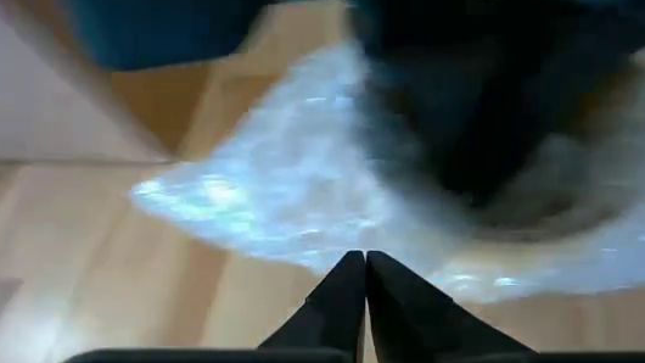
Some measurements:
Range to the spot at <450, 305>? [metres] Leave out the unit.
0.071

Need depth of the spot at <71, 130> from the camera. [metres] Leave out the unit.
0.253

Say which is more distant from the camera: the spot at <313, 222> or the spot at <439, 122>.
spot at <313, 222>

If you measured from the camera, how much farther would the spot at <17, 113> be than the spot at <66, 66>? [metres] Leave out the unit.
0.047

Checking: how far is the spot at <112, 286> from my camera right now? [metres] Leave out the unit.
0.235

